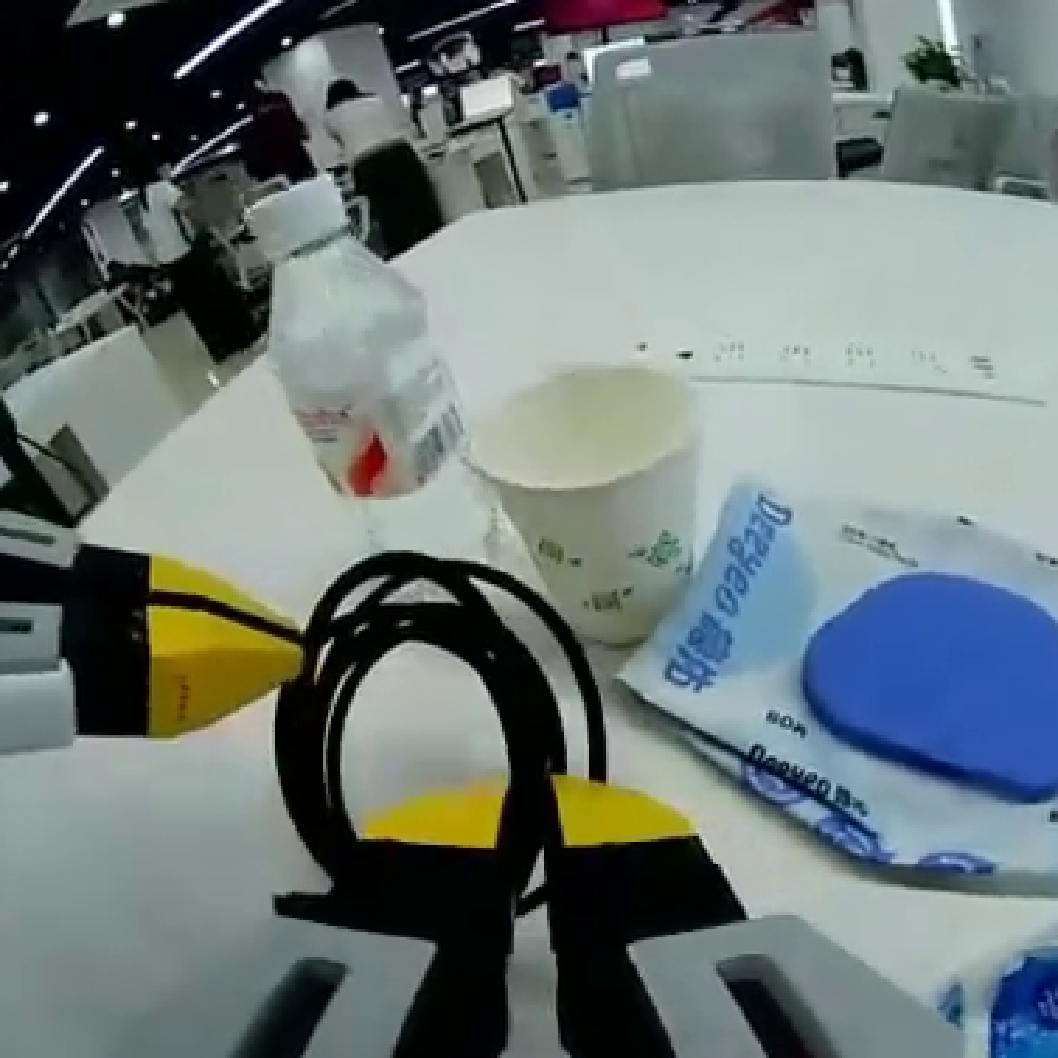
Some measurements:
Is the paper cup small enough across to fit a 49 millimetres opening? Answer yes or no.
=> No
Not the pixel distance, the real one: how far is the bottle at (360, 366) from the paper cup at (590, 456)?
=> ~94 millimetres
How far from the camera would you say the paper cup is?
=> ~195 millimetres
